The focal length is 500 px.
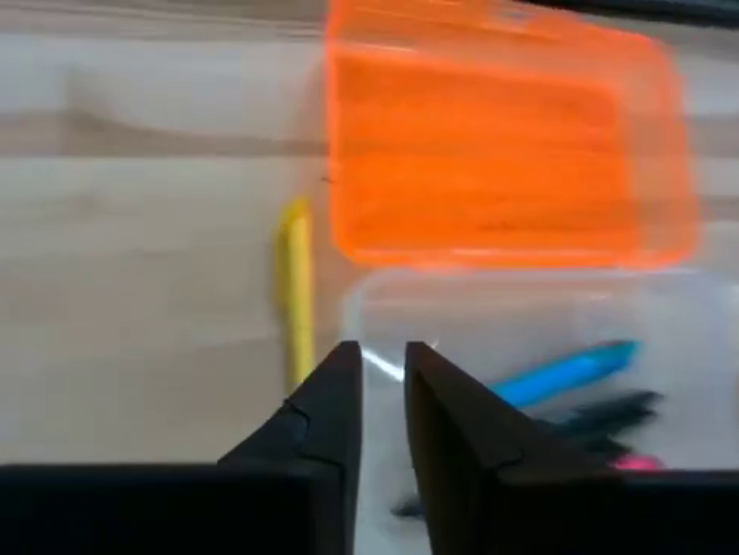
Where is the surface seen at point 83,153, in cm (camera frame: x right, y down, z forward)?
(-12.7, -5.5, 21.4)

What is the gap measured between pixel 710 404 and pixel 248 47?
34.9 cm

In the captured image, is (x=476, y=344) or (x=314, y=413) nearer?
(x=314, y=413)

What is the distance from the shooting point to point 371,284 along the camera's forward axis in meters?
0.253

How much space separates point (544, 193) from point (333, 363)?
0.787ft

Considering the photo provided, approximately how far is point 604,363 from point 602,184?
11.0 centimetres

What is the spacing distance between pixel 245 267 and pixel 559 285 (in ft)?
0.580

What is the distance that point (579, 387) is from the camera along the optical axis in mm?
284

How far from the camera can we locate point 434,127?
276 mm

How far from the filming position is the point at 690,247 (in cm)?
30.0

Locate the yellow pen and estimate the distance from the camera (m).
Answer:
(296,290), 0.240 m

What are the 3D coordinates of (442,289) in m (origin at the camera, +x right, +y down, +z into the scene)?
(0.038, 0.006, 0.265)

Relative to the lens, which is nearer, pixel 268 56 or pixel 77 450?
pixel 77 450

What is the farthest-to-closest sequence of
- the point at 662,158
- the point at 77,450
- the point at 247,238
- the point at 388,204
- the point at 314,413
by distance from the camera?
1. the point at 662,158
2. the point at 388,204
3. the point at 247,238
4. the point at 77,450
5. the point at 314,413

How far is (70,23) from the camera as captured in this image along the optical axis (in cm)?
21.9

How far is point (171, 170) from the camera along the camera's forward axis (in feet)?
0.745

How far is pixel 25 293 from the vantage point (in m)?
0.199

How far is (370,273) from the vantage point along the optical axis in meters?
0.254
